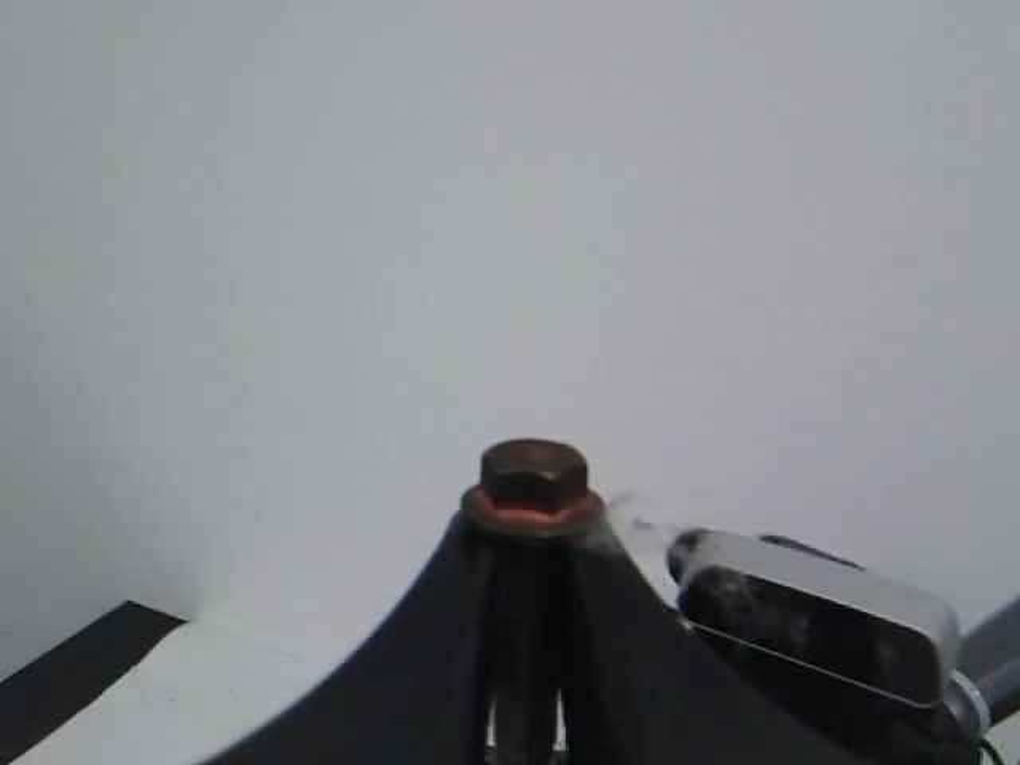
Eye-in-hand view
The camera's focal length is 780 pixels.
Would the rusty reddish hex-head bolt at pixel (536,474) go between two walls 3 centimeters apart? yes
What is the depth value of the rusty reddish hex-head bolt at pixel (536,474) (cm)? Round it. 10 centimeters
